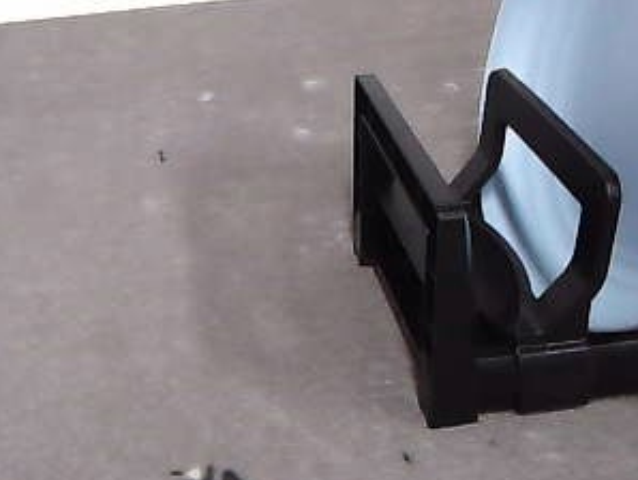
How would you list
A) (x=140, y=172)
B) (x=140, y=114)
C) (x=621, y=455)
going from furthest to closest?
1. (x=140, y=114)
2. (x=140, y=172)
3. (x=621, y=455)

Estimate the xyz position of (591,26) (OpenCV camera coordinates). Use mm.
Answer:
(103, -81, 392)

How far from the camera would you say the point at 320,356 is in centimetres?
35.1

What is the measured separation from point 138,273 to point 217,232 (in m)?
0.045

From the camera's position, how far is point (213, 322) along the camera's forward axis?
37.0 centimetres

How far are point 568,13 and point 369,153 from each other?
100mm

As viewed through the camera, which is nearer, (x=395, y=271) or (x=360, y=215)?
(x=395, y=271)

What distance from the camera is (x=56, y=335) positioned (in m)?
0.365

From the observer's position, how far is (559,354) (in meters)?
0.318

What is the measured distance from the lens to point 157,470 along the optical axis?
0.300m

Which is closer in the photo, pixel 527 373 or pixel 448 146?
pixel 527 373

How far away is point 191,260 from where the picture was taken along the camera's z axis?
412 millimetres

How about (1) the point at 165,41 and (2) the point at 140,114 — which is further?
(1) the point at 165,41

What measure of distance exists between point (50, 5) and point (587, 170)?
0.509 meters

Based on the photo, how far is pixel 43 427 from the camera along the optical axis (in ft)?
1.044

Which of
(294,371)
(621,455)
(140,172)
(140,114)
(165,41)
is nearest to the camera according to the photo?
(621,455)

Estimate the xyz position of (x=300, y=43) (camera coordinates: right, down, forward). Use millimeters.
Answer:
(-12, -126, 637)

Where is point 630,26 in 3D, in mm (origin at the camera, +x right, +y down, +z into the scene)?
(111, -76, 374)

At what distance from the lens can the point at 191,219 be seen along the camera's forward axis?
1.452ft

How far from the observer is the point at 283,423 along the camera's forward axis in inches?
12.59

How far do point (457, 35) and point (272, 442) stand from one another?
389mm

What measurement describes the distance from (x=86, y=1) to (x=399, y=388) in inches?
19.06

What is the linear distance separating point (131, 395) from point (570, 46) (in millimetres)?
218
